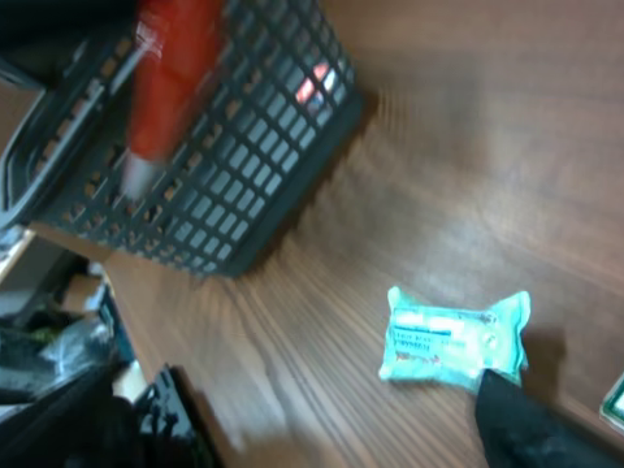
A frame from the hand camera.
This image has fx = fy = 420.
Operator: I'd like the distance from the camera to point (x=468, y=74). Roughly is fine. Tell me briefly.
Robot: The distance from the camera to point (x=468, y=74) is 0.49 meters.
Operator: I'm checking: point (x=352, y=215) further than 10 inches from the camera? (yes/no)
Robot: yes
